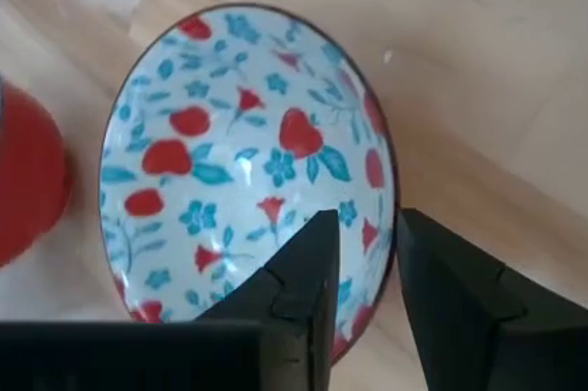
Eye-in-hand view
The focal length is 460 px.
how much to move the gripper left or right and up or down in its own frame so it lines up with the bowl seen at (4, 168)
It's 16.1 centimeters to the left and 2.3 centimeters down.
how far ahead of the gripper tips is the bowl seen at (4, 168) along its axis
9.8 centimeters in the pointing direction.
